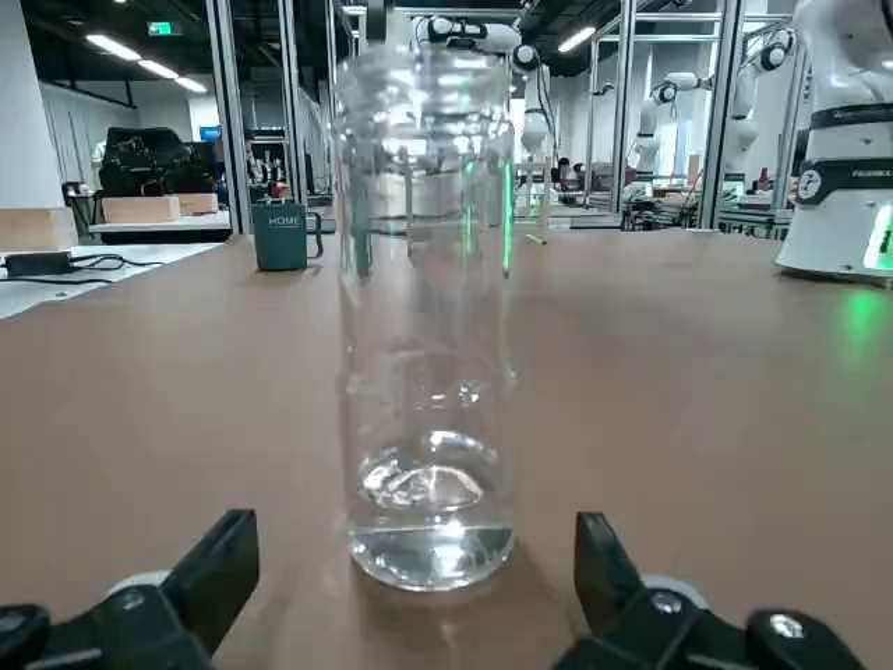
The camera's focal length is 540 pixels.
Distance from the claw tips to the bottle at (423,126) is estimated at 109 mm.
